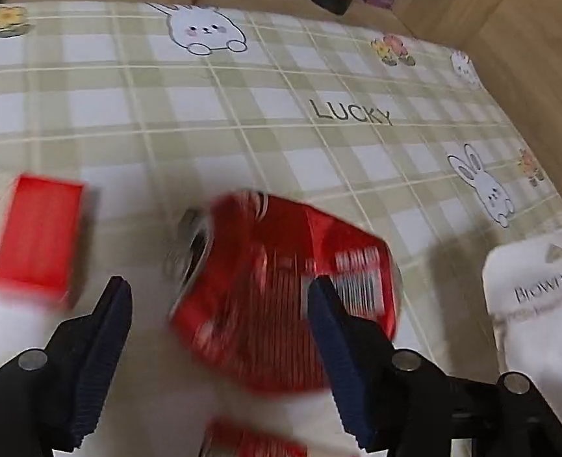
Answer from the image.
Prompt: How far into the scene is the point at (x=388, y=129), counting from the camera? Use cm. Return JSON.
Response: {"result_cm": 34.4}

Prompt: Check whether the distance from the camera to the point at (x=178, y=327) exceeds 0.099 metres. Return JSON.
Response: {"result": true}

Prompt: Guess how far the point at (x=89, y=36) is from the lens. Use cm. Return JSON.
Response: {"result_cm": 24.4}

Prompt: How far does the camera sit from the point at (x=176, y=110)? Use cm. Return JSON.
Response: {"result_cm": 24.4}

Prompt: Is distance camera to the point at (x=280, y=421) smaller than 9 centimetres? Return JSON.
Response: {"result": false}

